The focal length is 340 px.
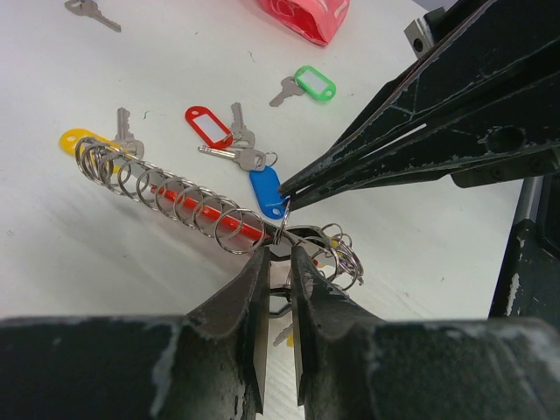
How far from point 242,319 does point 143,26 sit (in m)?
0.34

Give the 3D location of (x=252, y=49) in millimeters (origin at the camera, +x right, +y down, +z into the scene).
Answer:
(-34, -165, 352)

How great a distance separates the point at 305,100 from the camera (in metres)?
0.34

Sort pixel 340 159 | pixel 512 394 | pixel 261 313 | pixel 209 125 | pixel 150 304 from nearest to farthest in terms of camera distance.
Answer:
pixel 512 394 → pixel 261 313 → pixel 340 159 → pixel 150 304 → pixel 209 125

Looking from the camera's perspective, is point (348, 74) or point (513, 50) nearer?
point (513, 50)

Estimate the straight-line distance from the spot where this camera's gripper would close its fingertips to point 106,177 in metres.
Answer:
0.09

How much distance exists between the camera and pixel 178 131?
10.51 inches

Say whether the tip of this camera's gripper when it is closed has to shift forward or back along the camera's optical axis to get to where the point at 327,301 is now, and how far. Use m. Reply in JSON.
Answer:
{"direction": "back", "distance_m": 0.062}

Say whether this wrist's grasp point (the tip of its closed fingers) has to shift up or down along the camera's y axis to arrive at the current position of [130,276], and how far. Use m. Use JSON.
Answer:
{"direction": "down", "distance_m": 0.020}

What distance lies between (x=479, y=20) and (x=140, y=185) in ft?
0.47

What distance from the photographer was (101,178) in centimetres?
16.2

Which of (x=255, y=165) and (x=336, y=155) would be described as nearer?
(x=336, y=155)

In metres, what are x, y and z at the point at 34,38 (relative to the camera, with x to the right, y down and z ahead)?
(-0.201, -0.137, 0.271)

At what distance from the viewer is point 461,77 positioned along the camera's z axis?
9.9cm

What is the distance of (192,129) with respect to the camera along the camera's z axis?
0.895 feet

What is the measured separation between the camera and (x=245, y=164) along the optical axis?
26.6cm

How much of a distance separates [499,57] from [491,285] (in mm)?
247

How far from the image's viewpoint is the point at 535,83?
3.52 inches

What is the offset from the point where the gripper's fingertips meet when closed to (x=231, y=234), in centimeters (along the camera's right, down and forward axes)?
(-2.2, -0.7, 0.8)

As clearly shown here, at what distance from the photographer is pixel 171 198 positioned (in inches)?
6.08

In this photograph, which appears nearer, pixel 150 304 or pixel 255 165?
pixel 150 304

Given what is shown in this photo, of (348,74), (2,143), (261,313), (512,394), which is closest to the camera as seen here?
(512,394)

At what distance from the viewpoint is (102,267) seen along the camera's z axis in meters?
0.20

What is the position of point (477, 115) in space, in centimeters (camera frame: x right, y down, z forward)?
(5.6, -2.7, 9.8)

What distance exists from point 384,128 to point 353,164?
1.7cm

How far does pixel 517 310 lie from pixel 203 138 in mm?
288

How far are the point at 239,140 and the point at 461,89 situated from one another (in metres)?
0.20
